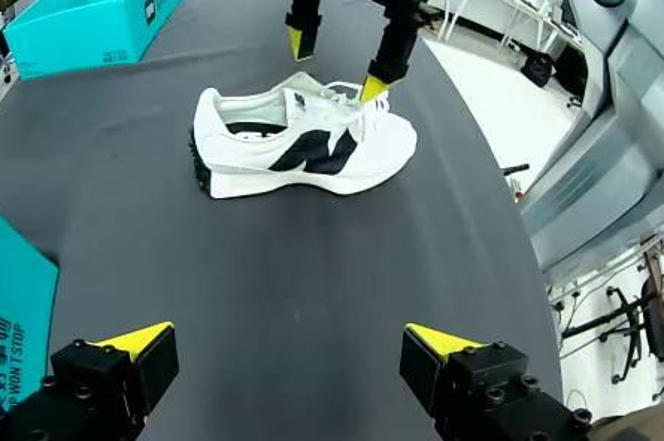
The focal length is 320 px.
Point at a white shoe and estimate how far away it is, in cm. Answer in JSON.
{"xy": [291, 134], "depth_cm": 31.3}
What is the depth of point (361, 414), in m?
0.255
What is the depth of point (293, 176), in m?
0.359
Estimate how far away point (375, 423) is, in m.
0.251
